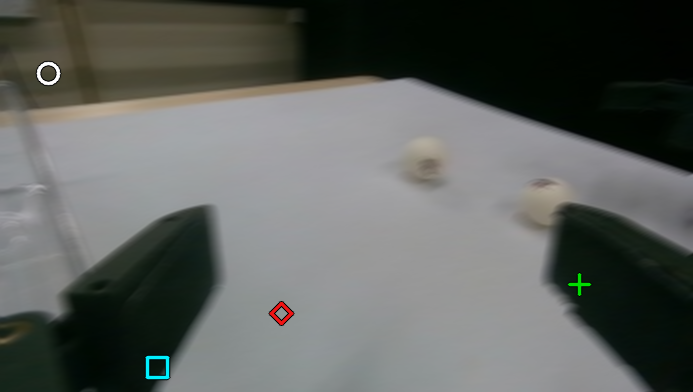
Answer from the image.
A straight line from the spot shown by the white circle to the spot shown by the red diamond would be 57 inches long.
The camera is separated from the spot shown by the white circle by 46 inches.
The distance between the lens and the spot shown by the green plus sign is 3 inches.
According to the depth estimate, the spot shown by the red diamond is 8 inches from the camera.
